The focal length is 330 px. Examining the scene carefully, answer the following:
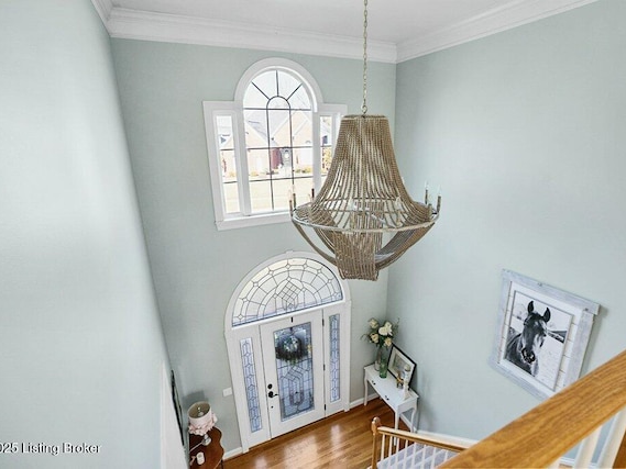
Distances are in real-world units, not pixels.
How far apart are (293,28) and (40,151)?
288 centimetres

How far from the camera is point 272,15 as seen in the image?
2930 mm

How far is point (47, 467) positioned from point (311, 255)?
3.39 meters

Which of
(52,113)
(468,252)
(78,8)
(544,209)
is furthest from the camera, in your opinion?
(468,252)

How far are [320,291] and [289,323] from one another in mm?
579

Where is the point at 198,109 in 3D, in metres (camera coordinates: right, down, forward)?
(-1.10, -1.21, 3.23)

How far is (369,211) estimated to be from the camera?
152 centimetres

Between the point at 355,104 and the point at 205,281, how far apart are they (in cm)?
270

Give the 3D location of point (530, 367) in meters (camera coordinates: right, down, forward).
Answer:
(1.90, 1.16, 2.77)

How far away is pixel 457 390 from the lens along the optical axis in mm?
3629

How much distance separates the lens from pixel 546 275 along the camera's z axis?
2.58 meters

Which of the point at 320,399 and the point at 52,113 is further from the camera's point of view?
the point at 320,399

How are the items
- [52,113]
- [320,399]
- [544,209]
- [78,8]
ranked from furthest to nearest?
1. [320,399]
2. [544,209]
3. [78,8]
4. [52,113]

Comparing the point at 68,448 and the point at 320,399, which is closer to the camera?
the point at 68,448

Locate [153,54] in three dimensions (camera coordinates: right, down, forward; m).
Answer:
(-1.40, -1.59, 2.96)

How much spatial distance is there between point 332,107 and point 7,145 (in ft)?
10.9

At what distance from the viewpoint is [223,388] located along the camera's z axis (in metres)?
4.08

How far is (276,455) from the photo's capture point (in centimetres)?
433

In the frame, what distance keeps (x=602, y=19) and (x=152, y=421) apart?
12.7 feet

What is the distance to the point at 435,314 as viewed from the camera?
386cm

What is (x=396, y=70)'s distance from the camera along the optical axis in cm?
399

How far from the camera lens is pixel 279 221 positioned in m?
3.84
